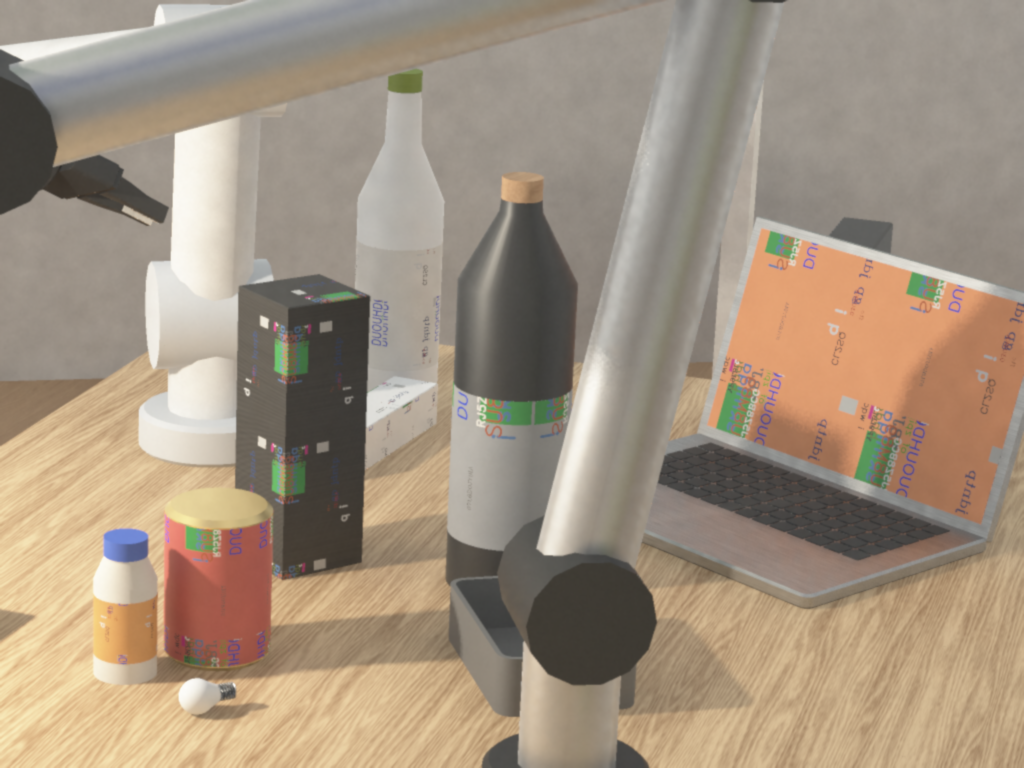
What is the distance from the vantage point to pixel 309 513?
6.802 ft

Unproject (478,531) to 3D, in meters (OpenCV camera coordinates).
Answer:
(-0.025, 0.108, 2.044)

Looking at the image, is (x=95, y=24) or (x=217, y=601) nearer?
(x=217, y=601)

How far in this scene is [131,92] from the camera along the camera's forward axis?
60.56 inches

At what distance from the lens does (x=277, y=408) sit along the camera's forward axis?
2044mm

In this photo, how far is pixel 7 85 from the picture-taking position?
59.75 inches

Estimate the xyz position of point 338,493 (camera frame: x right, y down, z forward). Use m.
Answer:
(-0.130, 0.082, 2.085)

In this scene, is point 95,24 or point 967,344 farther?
point 95,24

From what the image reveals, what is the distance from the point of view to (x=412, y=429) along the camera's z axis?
2399 mm

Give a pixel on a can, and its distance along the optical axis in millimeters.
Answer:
(217, 578), 1884 millimeters

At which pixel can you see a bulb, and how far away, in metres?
(204, 695), 1.829 metres

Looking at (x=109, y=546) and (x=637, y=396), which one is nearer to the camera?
(x=637, y=396)

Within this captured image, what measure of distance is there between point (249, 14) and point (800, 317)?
908 millimetres

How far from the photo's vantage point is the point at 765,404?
236.9 cm

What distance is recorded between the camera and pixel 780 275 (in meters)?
2.374

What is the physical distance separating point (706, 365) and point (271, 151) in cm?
92.5

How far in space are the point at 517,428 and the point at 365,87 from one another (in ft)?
9.771

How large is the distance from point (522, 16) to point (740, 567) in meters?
0.678

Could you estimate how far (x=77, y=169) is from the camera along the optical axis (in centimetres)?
252.3
